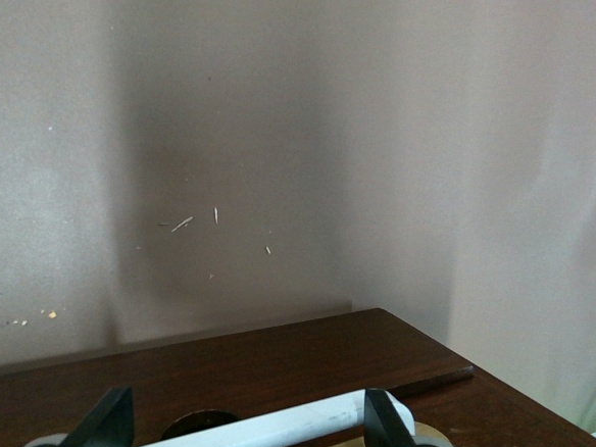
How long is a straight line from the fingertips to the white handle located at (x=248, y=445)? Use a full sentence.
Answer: The straight-line distance between the gripper tips and the white handle located at (x=248, y=445) is 1.8 centimeters.
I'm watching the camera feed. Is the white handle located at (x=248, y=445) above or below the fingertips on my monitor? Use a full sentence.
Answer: The white handle located at (x=248, y=445) appears below the fingertips in the image.
